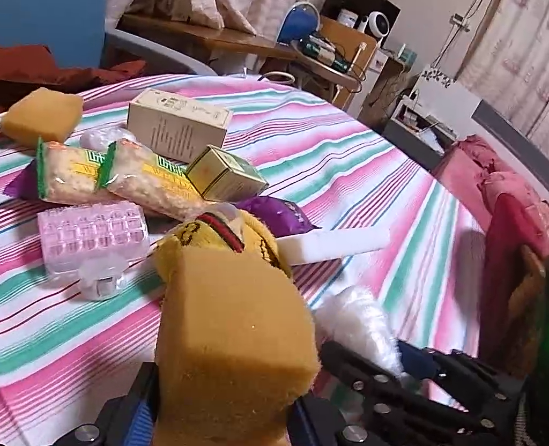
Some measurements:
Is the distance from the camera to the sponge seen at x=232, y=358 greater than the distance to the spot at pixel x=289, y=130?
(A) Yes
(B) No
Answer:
B
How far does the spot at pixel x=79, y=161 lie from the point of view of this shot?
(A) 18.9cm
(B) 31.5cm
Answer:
A
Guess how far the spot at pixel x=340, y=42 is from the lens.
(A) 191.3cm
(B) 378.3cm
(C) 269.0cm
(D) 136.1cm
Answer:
A
